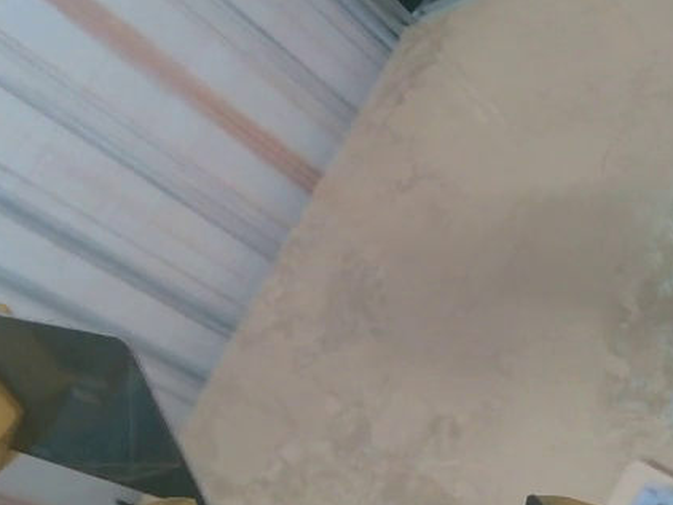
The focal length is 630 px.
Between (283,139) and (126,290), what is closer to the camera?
(126,290)

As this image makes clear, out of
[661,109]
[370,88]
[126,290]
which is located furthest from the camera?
[370,88]

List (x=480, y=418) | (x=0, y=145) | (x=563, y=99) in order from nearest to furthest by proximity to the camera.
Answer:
(x=480, y=418), (x=563, y=99), (x=0, y=145)

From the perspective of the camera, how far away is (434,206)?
0.556 meters

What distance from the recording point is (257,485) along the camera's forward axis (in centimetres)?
53.5

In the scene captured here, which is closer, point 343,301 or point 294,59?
point 343,301

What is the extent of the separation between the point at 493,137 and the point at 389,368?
220 mm

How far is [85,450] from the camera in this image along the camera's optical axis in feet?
0.511

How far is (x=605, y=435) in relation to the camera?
31.1 cm

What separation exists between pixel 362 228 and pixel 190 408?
1.123ft

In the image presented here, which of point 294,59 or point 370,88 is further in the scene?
point 370,88

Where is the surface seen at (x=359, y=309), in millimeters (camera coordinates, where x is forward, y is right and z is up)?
(561, 21, -52)

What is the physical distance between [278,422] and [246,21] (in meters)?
0.505

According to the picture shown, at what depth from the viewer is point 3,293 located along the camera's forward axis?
2.251ft

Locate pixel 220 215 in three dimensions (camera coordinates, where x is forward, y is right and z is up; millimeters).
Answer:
(802, -145, 45)

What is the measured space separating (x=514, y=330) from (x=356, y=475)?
6.12 inches

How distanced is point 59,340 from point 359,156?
0.628m

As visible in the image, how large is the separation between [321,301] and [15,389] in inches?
18.58

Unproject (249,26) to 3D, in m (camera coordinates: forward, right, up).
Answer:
(0.807, -0.107, 0.280)

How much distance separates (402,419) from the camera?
0.437 metres

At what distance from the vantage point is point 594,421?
0.322 meters

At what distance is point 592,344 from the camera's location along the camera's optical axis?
34.9 cm

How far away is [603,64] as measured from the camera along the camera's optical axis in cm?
48.0
